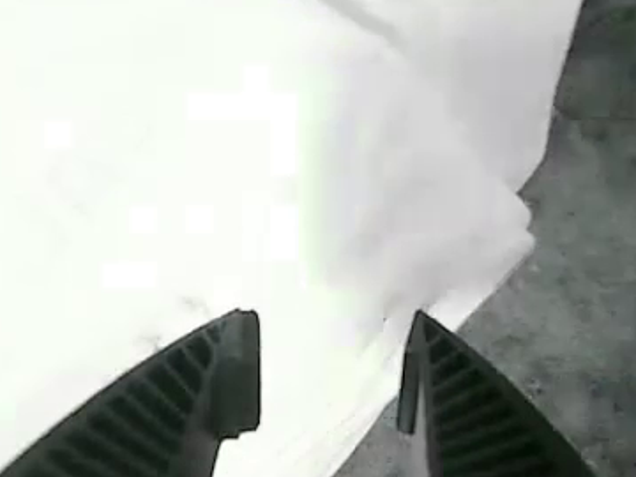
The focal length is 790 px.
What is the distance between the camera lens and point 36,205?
0.563 ft

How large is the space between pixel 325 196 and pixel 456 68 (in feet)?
0.125

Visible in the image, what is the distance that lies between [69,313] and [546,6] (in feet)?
0.400

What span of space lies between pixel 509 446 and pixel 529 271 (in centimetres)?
8.4

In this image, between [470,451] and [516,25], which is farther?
[516,25]

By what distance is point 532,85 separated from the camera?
162mm

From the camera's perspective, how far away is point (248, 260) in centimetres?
17.6

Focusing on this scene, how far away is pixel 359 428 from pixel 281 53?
91mm

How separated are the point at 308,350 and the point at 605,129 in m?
0.081

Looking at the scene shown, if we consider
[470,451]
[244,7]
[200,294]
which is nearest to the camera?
[470,451]

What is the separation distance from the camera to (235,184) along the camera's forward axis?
0.558 ft

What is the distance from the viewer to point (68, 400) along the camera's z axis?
7.44 inches

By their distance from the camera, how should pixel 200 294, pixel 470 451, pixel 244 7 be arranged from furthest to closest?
pixel 200 294, pixel 244 7, pixel 470 451

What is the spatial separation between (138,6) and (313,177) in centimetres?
5.0

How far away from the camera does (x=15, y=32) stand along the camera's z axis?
0.525 ft

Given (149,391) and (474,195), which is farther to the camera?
(474,195)

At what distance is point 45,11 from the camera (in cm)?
15.8

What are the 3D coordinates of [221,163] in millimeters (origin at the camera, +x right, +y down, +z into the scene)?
(-20, -16, 169)

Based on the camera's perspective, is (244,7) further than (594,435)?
No

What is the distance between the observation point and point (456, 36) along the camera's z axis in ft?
0.522

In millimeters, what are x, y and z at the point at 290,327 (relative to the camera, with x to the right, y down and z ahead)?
(-6, 20, 182)

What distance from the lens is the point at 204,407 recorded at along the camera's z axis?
113mm

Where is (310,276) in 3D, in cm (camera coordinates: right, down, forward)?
(-0.2, 0.8, 17.6)
